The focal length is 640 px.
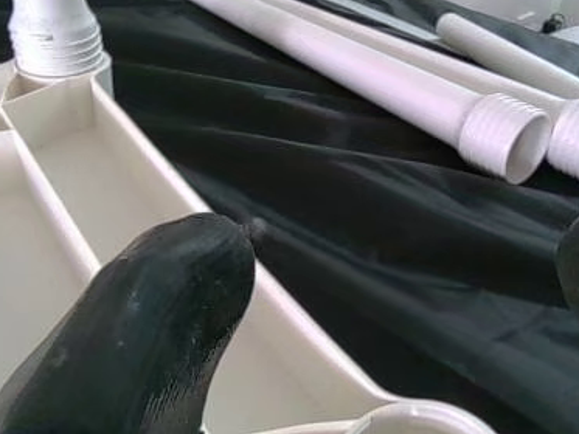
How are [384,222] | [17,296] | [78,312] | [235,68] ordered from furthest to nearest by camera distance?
1. [235,68]
2. [384,222]
3. [17,296]
4. [78,312]

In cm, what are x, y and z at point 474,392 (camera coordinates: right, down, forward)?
(6.9, 6.6, 22.7)

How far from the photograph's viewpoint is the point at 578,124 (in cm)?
36.3

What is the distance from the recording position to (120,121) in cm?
30.1

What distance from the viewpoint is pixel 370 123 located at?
0.392 m

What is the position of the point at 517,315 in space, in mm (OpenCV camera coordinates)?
(99, 43, 264)

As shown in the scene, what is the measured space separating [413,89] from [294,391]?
24.6cm

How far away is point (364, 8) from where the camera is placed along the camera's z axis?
58.3cm

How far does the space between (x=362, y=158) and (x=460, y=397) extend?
161 mm

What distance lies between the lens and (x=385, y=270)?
0.279 metres

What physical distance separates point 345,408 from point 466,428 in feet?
0.126

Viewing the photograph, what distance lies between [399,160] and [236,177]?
9.4 cm

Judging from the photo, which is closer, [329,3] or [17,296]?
[17,296]

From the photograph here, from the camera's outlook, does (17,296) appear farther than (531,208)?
No

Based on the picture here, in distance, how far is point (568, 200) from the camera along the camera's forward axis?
1.124 feet

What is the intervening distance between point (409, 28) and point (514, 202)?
26.7cm

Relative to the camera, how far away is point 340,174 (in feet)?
1.105

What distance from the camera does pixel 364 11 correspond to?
0.573m

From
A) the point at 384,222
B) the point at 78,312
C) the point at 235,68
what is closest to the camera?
the point at 78,312

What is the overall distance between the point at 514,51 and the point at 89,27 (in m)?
0.300

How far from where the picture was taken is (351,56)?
16.98 inches

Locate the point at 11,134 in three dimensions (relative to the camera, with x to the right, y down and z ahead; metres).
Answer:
(-0.119, -0.036, 0.283)

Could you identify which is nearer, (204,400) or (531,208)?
(204,400)
